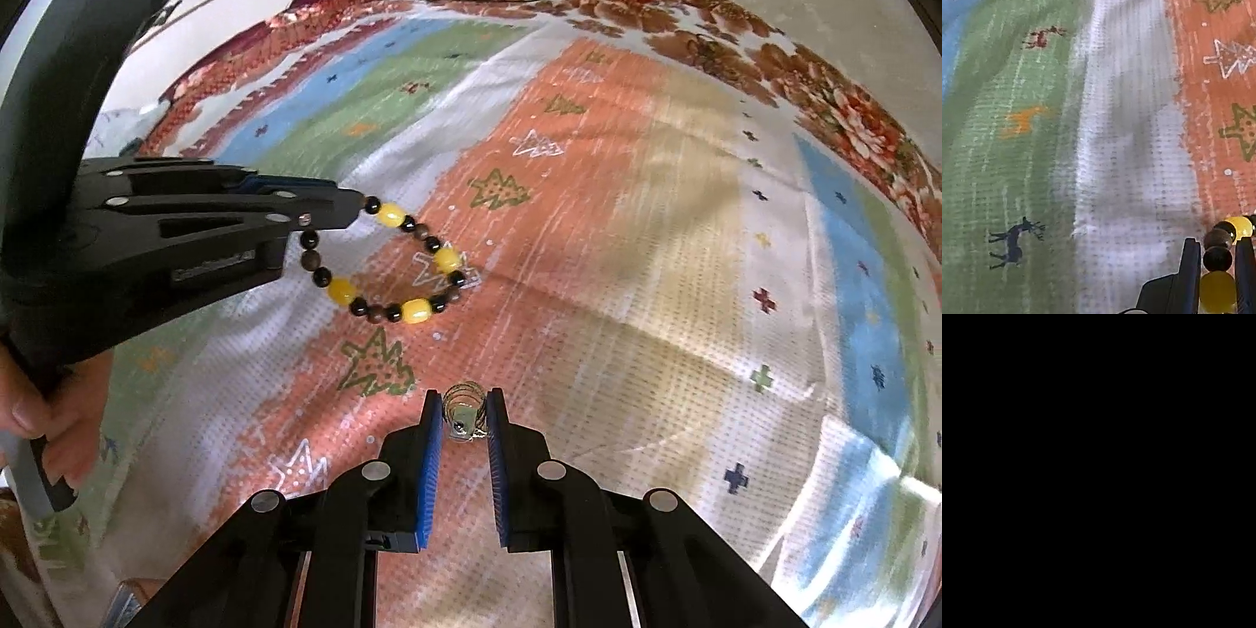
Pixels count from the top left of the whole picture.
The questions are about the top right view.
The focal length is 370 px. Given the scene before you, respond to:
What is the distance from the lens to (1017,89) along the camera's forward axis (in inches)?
10.08

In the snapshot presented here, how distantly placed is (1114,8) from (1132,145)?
0.14 metres

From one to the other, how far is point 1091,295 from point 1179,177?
0.08 metres

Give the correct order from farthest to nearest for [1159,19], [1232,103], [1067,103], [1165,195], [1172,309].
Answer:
[1159,19], [1067,103], [1232,103], [1165,195], [1172,309]

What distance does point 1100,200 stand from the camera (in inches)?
7.73

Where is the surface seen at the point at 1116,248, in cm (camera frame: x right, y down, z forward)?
(0.8, 4.5, 18.0)

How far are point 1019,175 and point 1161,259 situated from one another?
9.7 cm

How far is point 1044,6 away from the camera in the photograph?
307 millimetres

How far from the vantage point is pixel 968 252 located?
198mm

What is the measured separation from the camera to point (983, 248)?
0.20 meters

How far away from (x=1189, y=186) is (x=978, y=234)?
0.402 feet

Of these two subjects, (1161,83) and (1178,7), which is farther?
(1178,7)

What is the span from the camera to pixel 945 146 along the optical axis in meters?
0.24

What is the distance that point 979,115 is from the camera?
0.825 feet

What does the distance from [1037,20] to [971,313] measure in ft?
0.74

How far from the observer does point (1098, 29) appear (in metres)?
0.27

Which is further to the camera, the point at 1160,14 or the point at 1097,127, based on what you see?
the point at 1160,14

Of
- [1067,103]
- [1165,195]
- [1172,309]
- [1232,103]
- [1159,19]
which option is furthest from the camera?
[1159,19]

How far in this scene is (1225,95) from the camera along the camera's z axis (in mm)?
217

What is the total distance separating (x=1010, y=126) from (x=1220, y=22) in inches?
6.61

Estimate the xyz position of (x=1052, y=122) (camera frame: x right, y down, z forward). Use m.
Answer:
(-0.030, -0.021, 0.233)

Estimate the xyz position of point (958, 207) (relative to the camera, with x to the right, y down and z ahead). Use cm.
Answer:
(-8.8, 2.9, 21.5)
